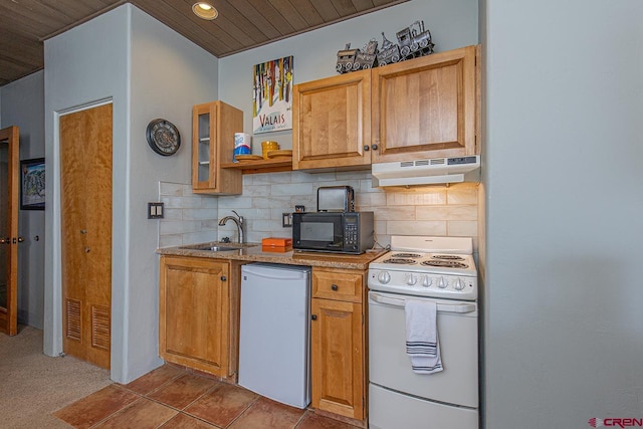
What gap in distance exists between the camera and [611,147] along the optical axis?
0.99 m

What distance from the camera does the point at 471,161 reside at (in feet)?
5.33

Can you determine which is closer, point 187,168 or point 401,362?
point 401,362

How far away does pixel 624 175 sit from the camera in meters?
0.98

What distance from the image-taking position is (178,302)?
2188 mm

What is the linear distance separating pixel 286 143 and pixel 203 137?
2.49 feet

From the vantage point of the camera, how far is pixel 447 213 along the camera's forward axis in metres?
2.04

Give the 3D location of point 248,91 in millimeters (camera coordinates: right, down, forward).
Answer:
(-696, -1171, 2744)

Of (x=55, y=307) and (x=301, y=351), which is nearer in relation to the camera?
(x=301, y=351)

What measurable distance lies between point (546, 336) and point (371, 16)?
7.71 feet

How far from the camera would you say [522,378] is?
1073 millimetres

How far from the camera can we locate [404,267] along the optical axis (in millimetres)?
1514

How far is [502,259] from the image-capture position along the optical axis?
1.10 m

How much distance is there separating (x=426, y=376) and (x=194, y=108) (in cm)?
266

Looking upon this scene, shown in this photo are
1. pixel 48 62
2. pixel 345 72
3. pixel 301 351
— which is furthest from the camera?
pixel 48 62

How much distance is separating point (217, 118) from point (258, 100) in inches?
17.4

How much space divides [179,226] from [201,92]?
49.8 inches

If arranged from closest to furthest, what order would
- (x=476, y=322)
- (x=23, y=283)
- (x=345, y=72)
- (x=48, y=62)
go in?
(x=476, y=322)
(x=345, y=72)
(x=48, y=62)
(x=23, y=283)

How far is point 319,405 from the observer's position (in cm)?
169

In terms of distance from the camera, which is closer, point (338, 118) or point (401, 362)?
point (401, 362)

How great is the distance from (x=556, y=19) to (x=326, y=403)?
6.86ft

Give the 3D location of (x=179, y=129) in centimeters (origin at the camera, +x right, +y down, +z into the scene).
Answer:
(-122, -73, 246)

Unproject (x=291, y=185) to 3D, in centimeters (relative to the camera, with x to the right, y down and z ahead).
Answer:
(-26, -26, 255)
